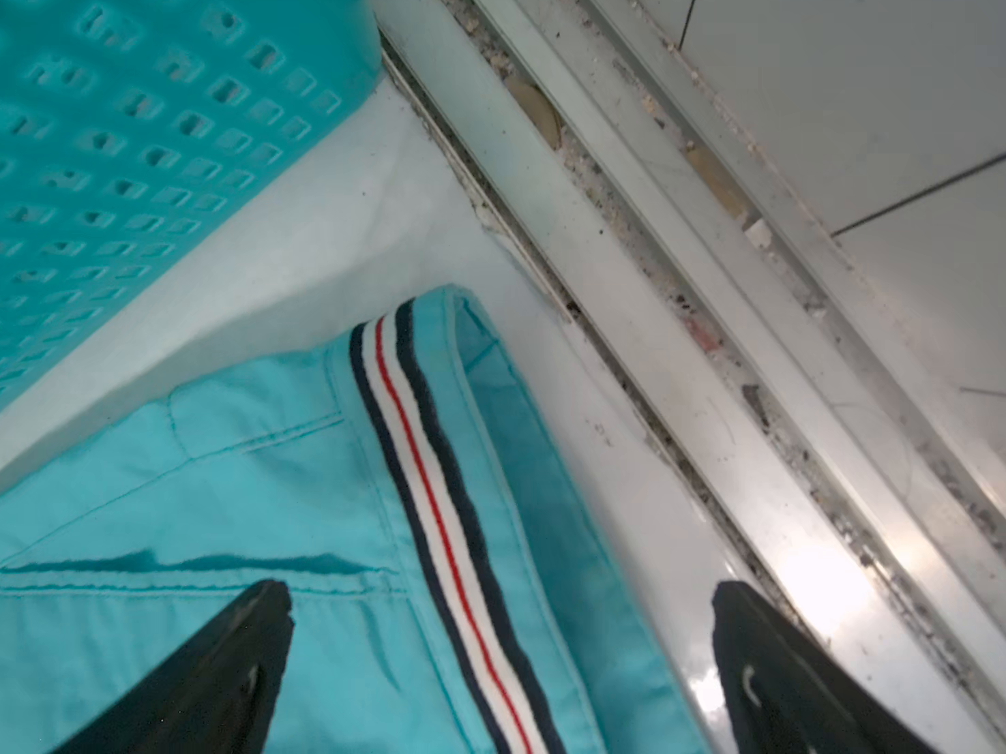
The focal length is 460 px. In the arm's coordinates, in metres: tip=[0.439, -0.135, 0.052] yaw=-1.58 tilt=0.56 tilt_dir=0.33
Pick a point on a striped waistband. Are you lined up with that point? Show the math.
Striped waistband: pixel (429, 474)
Spot straight below the gripper: (518, 582)
Gap right in the picture ≈ -0.021 m
Gap up in the picture ≈ 0.023 m
Picture right, in the arm's axes = (cos(yaw), sin(yaw)) = (cos(-1.58), sin(-1.58)) = (-0.009, -1.000)
Picture up, in the arm's axes = (-sin(yaw), cos(yaw)) = (1.000, -0.009)
Move = gap right × picture right + gap up × picture up = -0.021 × (-0.009, -1.000) + 0.023 × (1.000, -0.009) = (0.023, 0.021) m
Goal = tip + move = (0.439, -0.135) + (0.023, 0.021) = (0.462, -0.114) m
Distance to move = √(0.023² + 0.021²) = 0.031 m
Lined up (within 0.02 m)? 0.031 ≥ 0.02, so no
